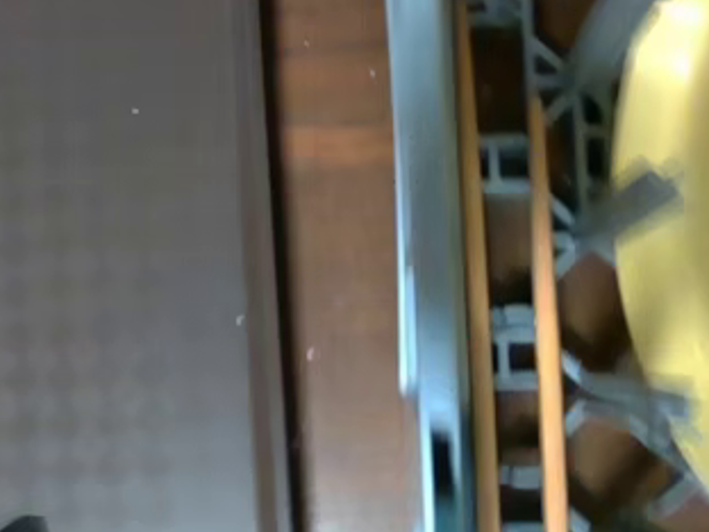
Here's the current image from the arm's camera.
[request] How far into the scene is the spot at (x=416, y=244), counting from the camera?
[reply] 17.3 cm
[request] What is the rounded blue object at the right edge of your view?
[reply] It's yellow, not blue, and I can't tell what it is.
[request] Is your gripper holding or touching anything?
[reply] Not that I can see.
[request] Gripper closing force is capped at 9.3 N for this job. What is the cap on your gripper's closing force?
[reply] 9.3 N
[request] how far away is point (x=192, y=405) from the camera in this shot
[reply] 27.2 cm
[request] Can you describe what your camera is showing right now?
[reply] A blurry view of a dark grey-brown panel on the left, a strip of brown wood-like surface, a silvery-grey bar, two thin orange-brown strips with grey framework, and a rounded yellow object on the right.
